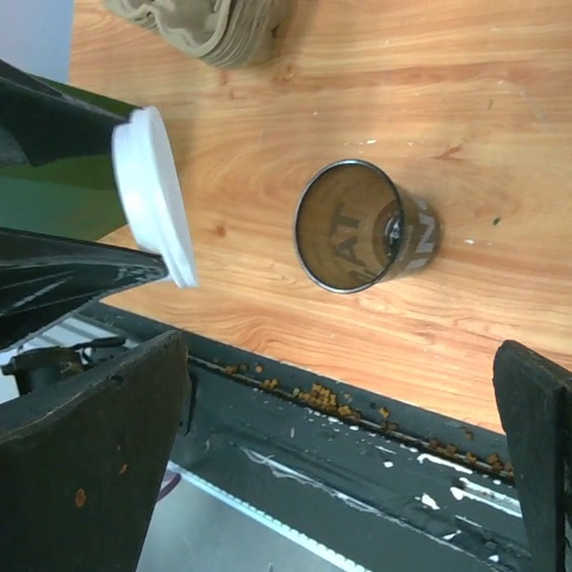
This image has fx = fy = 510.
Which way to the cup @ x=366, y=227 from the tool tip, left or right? right
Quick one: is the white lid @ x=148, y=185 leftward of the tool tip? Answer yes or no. yes
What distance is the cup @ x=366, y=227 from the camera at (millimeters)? 419 millimeters
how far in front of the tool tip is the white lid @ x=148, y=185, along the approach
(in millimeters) 86 millimeters
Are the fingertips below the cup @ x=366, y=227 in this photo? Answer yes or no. yes
